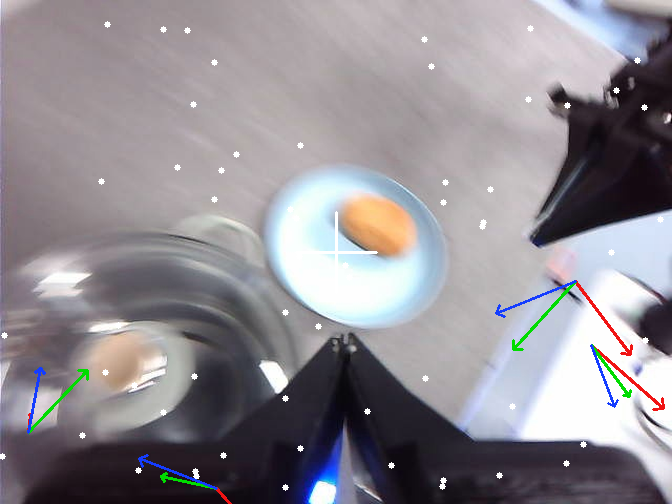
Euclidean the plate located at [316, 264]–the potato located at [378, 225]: 8.2 cm
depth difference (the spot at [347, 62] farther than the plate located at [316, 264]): 14.0 cm
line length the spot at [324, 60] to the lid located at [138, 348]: 50.3 cm
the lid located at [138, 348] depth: 30.6 cm
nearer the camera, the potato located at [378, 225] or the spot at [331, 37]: The potato located at [378, 225]
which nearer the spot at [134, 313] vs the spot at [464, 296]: The spot at [134, 313]
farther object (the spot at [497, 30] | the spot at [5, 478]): The spot at [497, 30]
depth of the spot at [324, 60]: 67.0 cm
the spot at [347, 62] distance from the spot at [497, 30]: 26.0 cm
